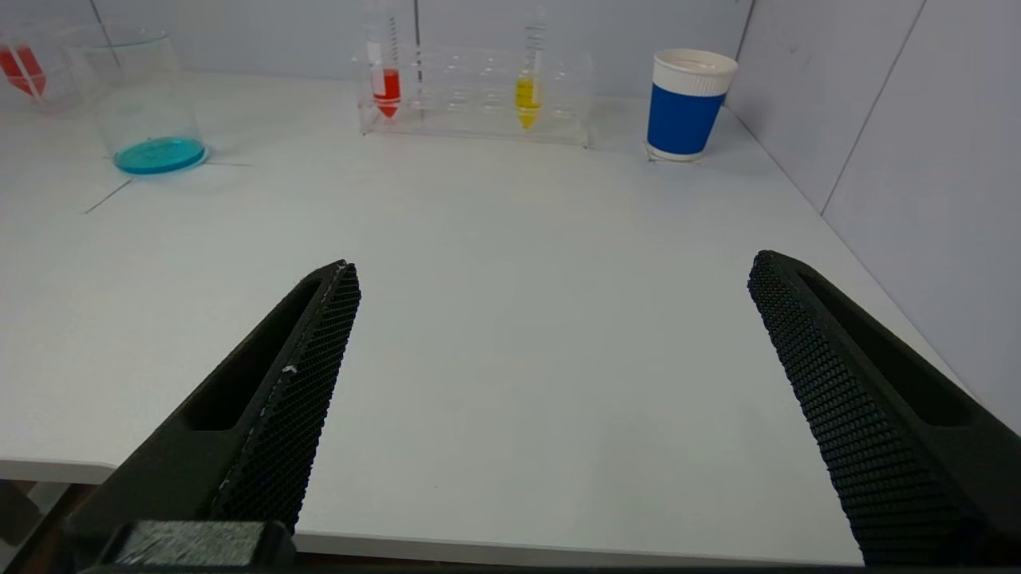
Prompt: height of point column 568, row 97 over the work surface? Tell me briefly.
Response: Its height is 41 mm.

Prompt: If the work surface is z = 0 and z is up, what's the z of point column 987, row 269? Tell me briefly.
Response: It's 56 mm up.

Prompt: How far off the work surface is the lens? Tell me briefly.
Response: It's 209 mm up.

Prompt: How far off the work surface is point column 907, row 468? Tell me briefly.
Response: It's 147 mm up.

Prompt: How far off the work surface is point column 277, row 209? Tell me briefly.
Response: Its height is 0 mm.

